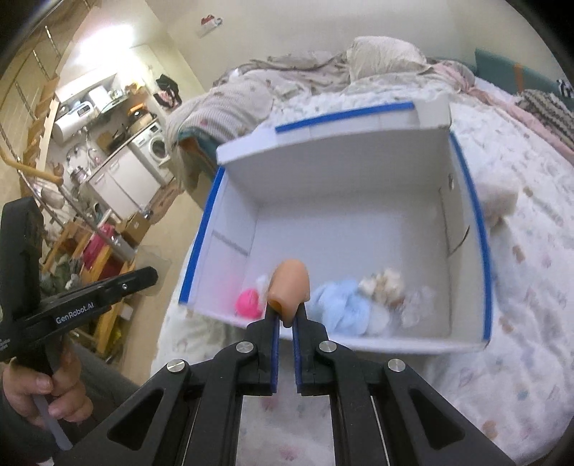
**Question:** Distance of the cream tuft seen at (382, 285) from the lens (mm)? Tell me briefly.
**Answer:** Depth: 224 mm.

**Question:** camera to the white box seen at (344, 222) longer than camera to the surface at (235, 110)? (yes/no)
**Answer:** No

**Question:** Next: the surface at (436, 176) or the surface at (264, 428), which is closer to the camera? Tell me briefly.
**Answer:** The surface at (264, 428), by the look of it.

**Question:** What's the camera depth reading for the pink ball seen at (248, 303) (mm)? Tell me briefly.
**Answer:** Depth: 306 mm.

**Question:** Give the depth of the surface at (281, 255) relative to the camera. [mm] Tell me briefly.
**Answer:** It's about 356 mm away.

